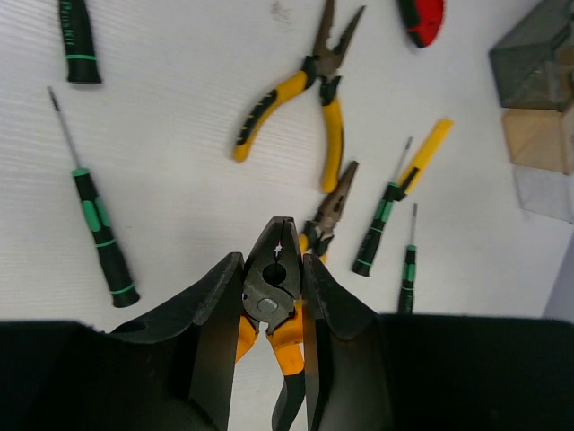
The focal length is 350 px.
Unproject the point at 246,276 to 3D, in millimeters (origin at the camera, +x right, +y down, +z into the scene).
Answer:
(-15, 22, 139)

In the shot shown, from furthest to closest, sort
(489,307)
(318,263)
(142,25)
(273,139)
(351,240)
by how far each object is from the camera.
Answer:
(489,307), (351,240), (273,139), (142,25), (318,263)

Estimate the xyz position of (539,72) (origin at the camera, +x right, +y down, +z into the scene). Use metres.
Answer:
(0.253, -0.147, 0.342)

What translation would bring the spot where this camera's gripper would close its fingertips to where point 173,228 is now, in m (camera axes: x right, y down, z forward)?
(-0.076, -0.012, 0.109)

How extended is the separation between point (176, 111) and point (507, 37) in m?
0.36

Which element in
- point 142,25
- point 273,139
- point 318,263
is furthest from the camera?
point 273,139

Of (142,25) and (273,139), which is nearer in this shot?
(142,25)

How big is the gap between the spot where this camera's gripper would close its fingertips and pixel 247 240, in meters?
0.14

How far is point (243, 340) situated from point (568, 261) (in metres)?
0.72

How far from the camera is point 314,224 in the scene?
31.2 centimetres

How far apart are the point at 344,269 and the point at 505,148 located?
26.7 centimetres

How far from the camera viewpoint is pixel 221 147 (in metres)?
0.26

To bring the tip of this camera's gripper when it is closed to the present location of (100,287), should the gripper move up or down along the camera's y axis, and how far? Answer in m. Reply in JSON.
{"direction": "down", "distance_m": 0.030}

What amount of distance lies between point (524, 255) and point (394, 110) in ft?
1.20

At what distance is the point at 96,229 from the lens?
0.731 feet

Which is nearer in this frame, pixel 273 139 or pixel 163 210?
pixel 163 210

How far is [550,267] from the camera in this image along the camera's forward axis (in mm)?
586

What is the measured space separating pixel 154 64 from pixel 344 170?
0.18 metres

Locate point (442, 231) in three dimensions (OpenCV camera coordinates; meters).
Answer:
(0.190, 0.012, 0.416)

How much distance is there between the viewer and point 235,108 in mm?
257

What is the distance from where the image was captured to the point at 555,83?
0.34 meters

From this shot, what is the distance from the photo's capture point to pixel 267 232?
0.13 metres

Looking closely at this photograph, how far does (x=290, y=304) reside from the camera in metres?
0.14

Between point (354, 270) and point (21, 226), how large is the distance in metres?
0.28

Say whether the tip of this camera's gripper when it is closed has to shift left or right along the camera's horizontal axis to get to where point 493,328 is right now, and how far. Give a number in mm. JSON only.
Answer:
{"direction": "right", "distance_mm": 26}

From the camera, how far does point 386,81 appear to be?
1.037 feet

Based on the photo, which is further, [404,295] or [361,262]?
[404,295]
